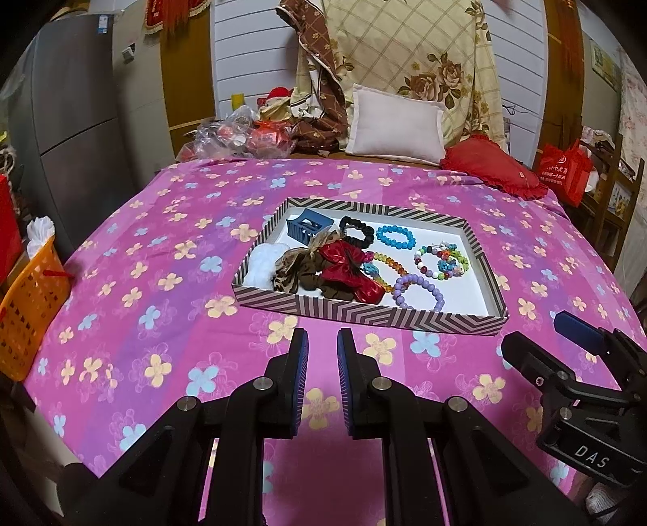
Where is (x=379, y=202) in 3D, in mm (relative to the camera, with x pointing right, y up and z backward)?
(114, 143, -493)

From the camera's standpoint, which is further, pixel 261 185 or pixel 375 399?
pixel 261 185

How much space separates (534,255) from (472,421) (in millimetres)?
513

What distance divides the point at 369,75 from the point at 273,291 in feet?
3.54

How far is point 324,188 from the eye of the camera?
1.841 feet

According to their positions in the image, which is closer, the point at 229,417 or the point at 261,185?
the point at 229,417

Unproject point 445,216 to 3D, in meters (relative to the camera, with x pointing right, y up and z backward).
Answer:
(0.216, 0.098, -0.397)

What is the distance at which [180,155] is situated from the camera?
33.49 inches

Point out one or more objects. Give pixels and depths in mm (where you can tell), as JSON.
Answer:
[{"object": "red cushion", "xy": [493, 170], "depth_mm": 655}, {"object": "purple bead bracelet", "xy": [418, 291]}, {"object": "white pillow", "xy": [394, 125], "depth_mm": 845}, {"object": "brown scrunchie", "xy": [302, 272], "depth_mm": 304}, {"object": "striped shallow box", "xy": [364, 313], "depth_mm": 259}, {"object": "turquoise bracelet", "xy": [396, 236]}]

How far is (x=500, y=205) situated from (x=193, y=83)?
1.48 metres

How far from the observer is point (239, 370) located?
0.765 ft

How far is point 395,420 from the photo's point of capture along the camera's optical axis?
61 millimetres

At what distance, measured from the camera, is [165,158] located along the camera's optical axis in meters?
1.23

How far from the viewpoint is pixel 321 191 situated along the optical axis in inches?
21.44

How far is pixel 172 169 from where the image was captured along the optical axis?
0.68 meters

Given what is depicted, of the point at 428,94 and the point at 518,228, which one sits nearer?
the point at 518,228

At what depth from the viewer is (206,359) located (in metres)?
0.24

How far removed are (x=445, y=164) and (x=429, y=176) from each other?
0.896 ft
